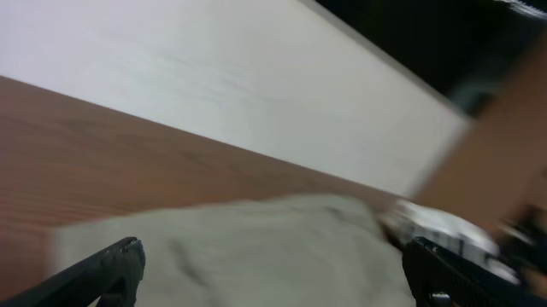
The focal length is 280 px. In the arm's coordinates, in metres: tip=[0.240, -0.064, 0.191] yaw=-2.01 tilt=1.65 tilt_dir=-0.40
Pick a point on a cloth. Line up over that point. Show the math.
Cloth: pixel (225, 271)
Going straight down, the gripper lands: below the picture
Offset right in the picture ~ 0.034 m
Offset up in the picture ~ 0.164 m
Picture right, in the arm's axes = (cos(yaw), sin(yaw)) = (cos(-2.01), sin(-2.01)) = (-0.425, -0.905)
Picture up, in the arm's axes = (-sin(yaw), cos(yaw)) = (0.905, -0.425)
Move = offset right * picture right + offset up * picture up = 0.034 * (-0.425, -0.905) + 0.164 * (0.905, -0.425) = (0.134, -0.100) m
Goal = tip + move = (0.240, -0.064) + (0.134, -0.100) = (0.374, -0.164) m
Length of the move = sqrt(0.134**2 + (-0.100)**2) = 0.167 m
Lined up to begin with (within 0.02 m)? 0.167 >= 0.02, so no
